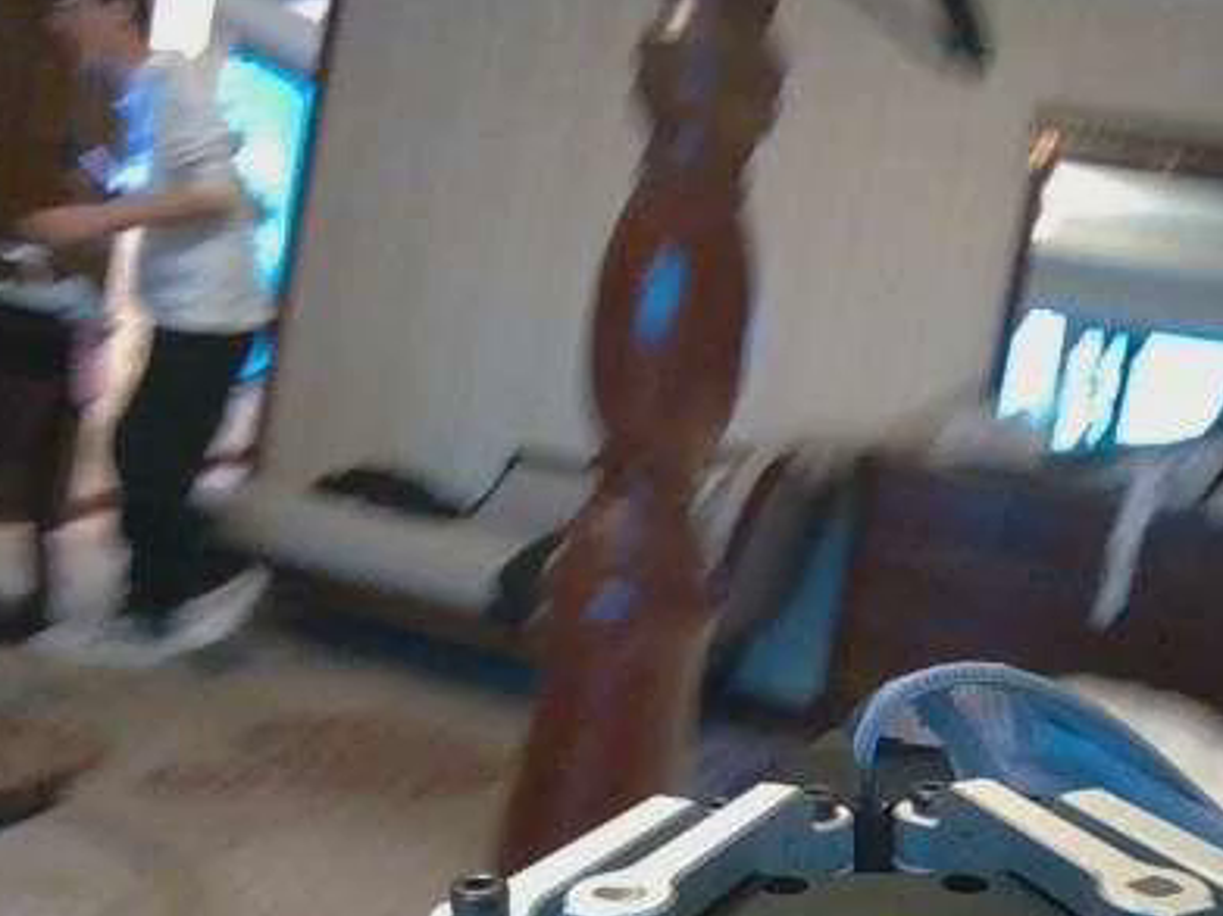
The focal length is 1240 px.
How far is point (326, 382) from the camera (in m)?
4.135
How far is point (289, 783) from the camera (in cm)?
247.4
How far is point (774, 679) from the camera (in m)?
3.731
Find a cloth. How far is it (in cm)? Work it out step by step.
Pixel: (198, 267)
Edges: (149, 62), (210, 333)
Span in pixels = √((210 - 149)² + (333 - 62)²) = 278 px
Actual span ≈ 63.2 cm
Distance = focal length × actual span / span in pixels = 1240 × 63.2 / 278 = 281.9 cm
